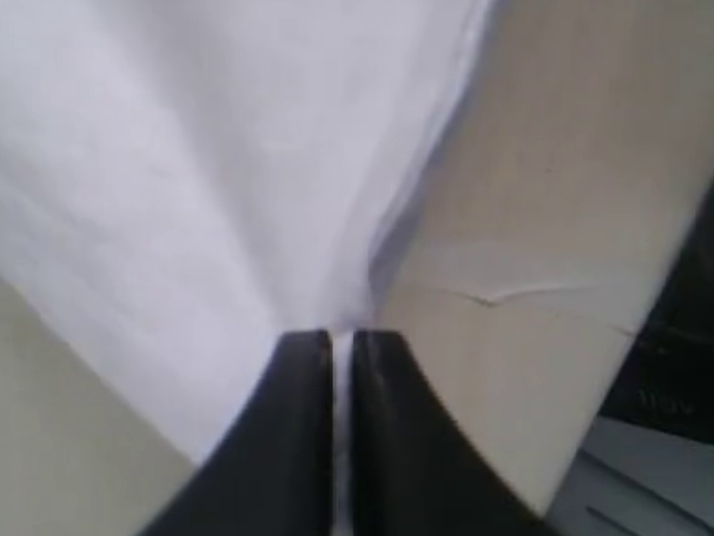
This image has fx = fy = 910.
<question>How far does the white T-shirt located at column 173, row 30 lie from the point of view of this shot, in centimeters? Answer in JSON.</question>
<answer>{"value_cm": 21.6}</answer>
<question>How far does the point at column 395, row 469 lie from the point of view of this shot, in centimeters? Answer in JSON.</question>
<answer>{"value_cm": 8.6}</answer>
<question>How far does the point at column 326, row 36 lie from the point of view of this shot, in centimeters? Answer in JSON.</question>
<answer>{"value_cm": 21.2}</answer>
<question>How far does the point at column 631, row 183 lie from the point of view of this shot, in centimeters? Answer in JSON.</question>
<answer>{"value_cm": 22.9}</answer>
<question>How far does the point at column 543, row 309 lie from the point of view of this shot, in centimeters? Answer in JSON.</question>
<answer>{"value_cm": 26.2}</answer>
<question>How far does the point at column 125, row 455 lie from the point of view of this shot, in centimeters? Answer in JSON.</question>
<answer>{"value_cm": 33.6}</answer>
